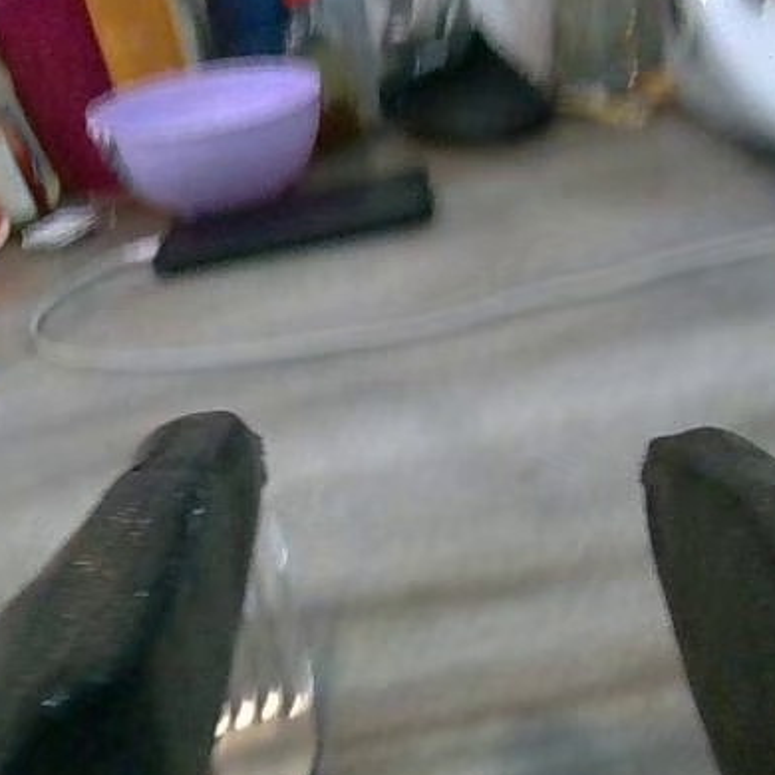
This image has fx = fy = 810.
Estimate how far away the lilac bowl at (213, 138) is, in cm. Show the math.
True span ≈ 12.1 cm
Edges: (111, 161), (318, 115)
Span in pixels = √((318 − 111)² + (161 − 115)²) = 212 px
Distance = focal length × true span / span in pixels = 810 × 12.1 / 212 = 46.2 cm
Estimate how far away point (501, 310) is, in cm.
32.4
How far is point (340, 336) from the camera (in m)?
0.332
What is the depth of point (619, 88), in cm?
52.9
